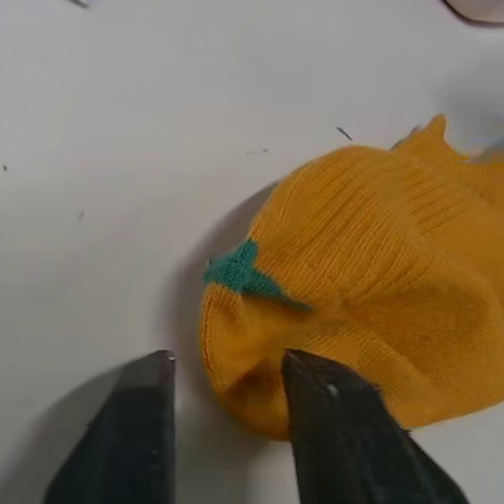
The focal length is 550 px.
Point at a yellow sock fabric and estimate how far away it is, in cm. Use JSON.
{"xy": [410, 265], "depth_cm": 11.7}
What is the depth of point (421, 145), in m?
0.193
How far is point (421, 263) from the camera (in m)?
0.117
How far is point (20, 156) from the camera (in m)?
0.112
